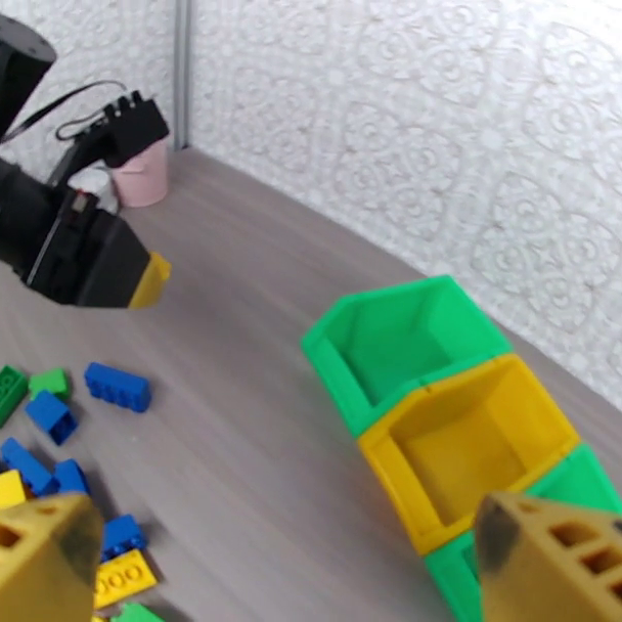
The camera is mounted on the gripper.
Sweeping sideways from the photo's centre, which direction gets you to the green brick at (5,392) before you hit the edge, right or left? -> left
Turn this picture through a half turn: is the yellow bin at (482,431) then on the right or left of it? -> left
